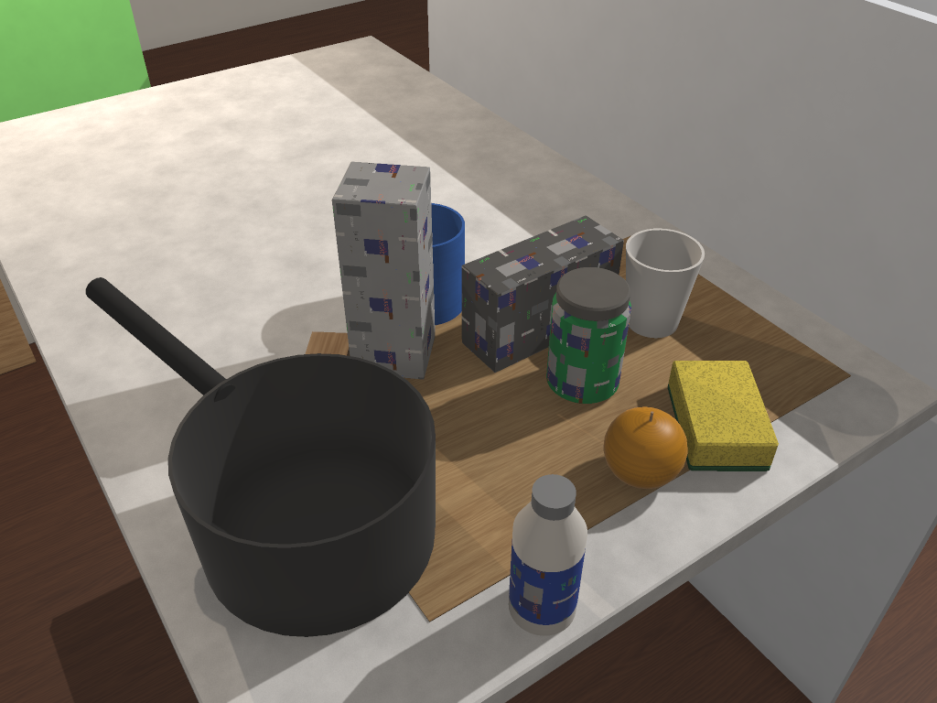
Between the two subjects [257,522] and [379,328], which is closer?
[257,522]

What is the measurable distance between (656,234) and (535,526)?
1.424 ft

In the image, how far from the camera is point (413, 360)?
85.3 centimetres

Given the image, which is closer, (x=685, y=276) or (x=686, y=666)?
(x=685, y=276)

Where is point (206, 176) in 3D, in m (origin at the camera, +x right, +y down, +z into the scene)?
(-0.366, -0.244, 1.189)

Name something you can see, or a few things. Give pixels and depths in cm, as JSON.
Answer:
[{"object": "box", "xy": [527, 288], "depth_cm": 83.2}, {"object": "bottle", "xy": [547, 557], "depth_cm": 58.9}]

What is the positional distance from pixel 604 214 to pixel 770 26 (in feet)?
0.967

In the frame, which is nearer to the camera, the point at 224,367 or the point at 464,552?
the point at 464,552

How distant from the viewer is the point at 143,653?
59.07 inches

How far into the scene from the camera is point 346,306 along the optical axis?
0.819 meters

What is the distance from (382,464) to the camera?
776 millimetres

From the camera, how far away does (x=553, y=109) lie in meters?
1.432

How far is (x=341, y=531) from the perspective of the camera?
0.719 metres

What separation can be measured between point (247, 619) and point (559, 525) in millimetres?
256

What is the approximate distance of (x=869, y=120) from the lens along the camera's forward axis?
959 mm

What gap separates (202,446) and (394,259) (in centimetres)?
23.4

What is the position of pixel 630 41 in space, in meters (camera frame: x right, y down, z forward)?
(0.233, -0.445, 1.224)

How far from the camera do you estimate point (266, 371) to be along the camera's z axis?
0.717 meters
